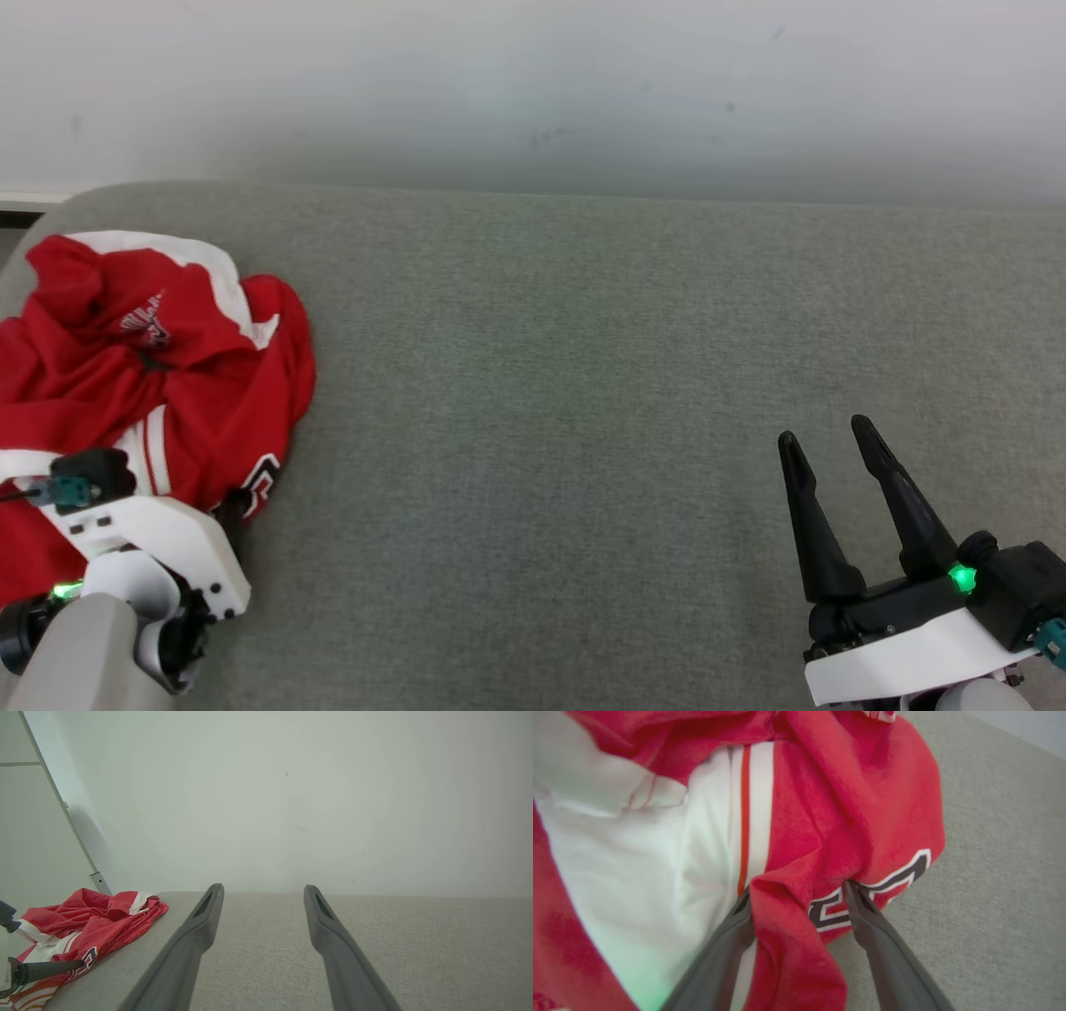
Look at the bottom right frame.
Query: Tell me the distance from the camera to point column 843, row 937. Use m.
Result: roughly 0.102 meters
Query: What distance is point column 928, row 721 from the camera at, in m?
Result: roughly 0.177 meters
Query: From the camera, how far is point column 920, row 942, in m?
Result: roughly 0.107 meters
Query: Does point column 979, row 783 lie farther from the camera than point column 853, row 952? Reply YES or NO.
Result: YES
Query: what is distance of point column 924, row 983 to the camera
Use m.
Result: roughly 0.056 meters
Query: Please estimate how far point column 924, row 983 lies from point column 843, row 937. Use m.
Result: roughly 0.047 meters
Query: Please report the distance between the lens and point column 950, row 732. Use m.
Result: roughly 0.177 meters
